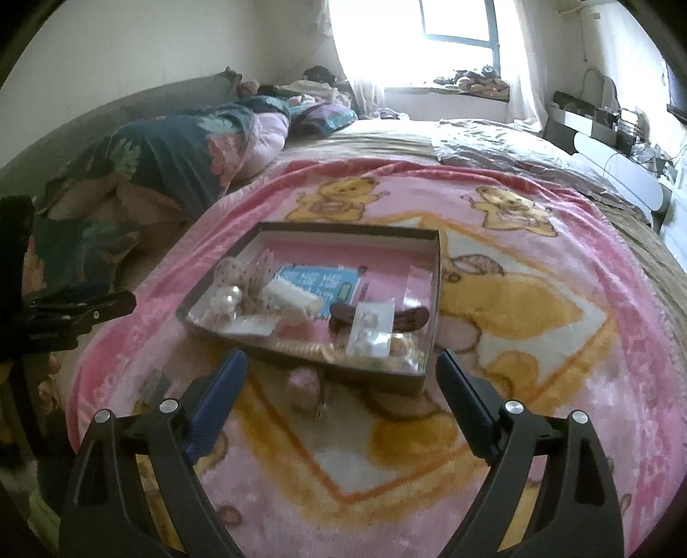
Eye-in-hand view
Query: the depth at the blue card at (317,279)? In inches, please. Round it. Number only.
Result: 14
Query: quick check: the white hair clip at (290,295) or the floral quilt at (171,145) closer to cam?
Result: white hair clip
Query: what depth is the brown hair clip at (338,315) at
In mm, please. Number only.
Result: 278
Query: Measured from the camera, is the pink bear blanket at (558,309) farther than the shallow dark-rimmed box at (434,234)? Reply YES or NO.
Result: NO.
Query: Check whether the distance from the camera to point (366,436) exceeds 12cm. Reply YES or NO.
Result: YES.
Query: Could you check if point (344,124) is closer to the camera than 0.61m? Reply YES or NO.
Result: NO.
